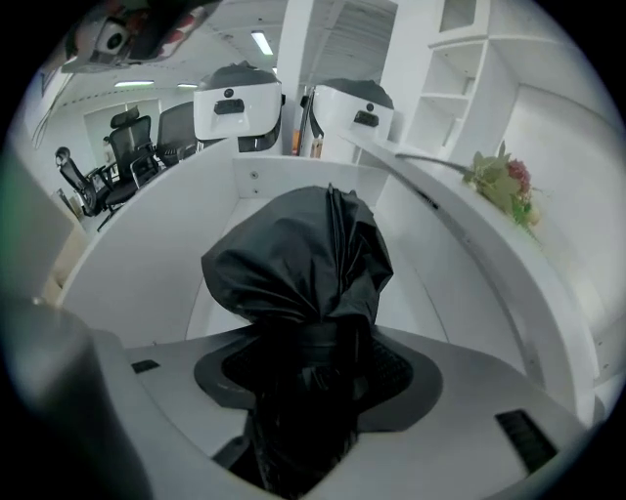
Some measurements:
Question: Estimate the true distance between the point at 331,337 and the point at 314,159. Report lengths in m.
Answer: 0.254 m

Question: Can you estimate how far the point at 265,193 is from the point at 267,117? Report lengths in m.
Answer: 0.769 m

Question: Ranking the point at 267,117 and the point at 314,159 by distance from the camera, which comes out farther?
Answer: the point at 267,117

